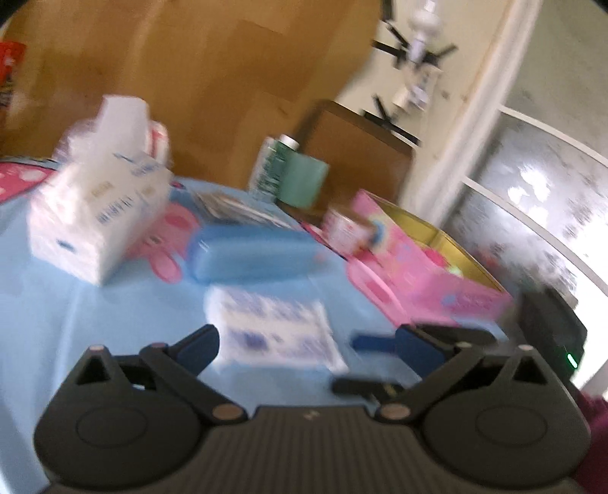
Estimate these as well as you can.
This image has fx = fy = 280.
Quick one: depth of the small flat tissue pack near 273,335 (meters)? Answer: It's 0.229 meters away.
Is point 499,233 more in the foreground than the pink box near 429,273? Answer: No.
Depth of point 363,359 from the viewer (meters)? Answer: Around 0.251 meters.
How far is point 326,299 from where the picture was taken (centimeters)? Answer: It's roughly 31.3 centimeters from the lens.
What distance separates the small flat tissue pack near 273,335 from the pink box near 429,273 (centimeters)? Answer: ~25.5 centimeters
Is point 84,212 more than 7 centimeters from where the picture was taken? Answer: Yes.
